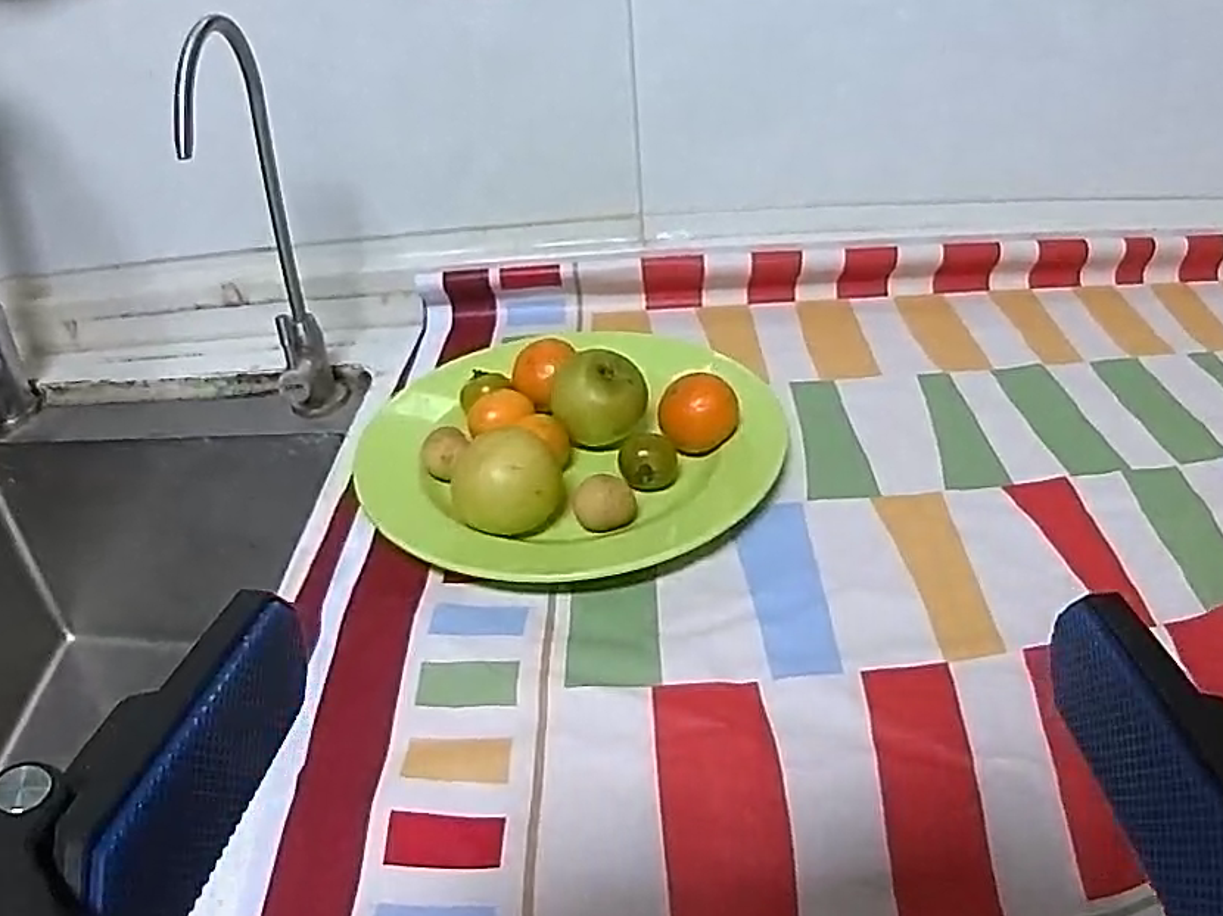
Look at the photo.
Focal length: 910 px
[request] Given a maximum jaw aperture of 0.08 meters, is the brown-green round fruit located at (504,486) narrow enough to be grasped between the jaws?
(A) No
(B) Yes
[reply] B
[request] Toward the brown-green round fruit located at (504,486): must the green plate located at (725,486) shift left or right in the frame?
(A) right
(B) left
[reply] B
